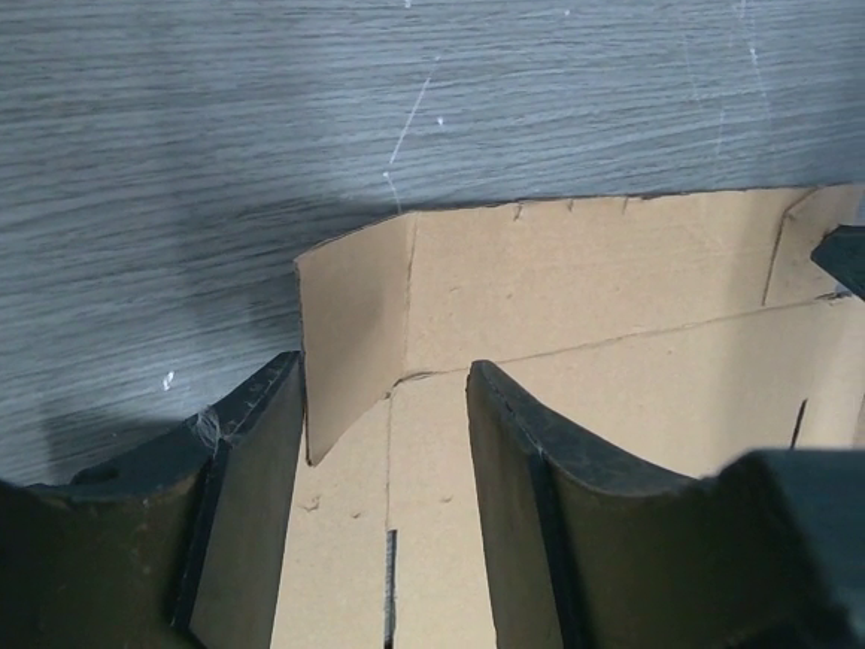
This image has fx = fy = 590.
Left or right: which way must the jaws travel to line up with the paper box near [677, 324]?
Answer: Right
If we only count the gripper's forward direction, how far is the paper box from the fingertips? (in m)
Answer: 0.070 m
